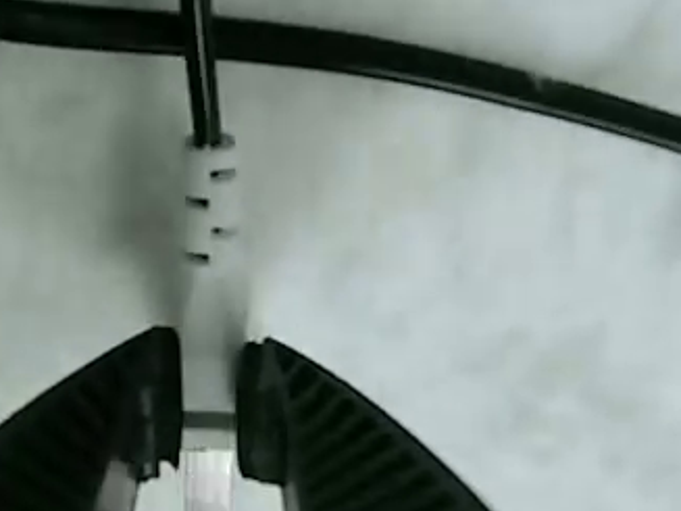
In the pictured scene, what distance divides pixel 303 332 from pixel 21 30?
0.055 metres

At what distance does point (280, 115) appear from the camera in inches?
4.70

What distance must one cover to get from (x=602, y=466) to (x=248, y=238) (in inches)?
2.58

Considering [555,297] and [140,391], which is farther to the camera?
[555,297]

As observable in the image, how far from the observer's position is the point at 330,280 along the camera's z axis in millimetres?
129

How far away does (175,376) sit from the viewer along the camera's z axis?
0.123 meters

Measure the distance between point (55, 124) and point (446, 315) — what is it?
0.195 ft

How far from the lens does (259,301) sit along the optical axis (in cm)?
12.9

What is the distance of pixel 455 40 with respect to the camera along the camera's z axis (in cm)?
11.9

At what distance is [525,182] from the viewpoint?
5.01 inches

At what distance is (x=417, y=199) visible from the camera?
0.126 metres

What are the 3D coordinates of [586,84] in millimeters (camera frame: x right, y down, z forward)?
(31, -22, 123)

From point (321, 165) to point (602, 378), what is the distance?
2.09 inches

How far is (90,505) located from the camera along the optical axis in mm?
96

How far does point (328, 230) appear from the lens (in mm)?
126

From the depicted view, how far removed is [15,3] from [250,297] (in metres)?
0.048

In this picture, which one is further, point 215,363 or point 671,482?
point 671,482

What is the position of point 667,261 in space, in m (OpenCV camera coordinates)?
(0.045, 0.001, 0.134)

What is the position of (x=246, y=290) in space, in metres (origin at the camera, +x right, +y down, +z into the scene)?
(-0.013, 0.005, 0.127)

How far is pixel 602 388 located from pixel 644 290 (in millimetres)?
16

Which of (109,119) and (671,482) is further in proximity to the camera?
(671,482)
